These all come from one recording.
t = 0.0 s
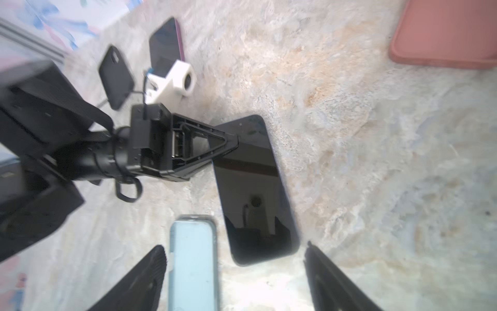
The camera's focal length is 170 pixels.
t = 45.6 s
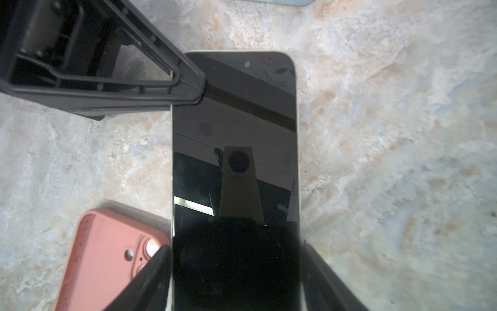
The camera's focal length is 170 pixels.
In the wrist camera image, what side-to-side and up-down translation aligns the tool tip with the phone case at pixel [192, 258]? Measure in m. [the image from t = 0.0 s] left 0.055 m / down 0.133 m
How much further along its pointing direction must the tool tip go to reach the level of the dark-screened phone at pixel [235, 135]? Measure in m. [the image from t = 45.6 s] 0.032 m
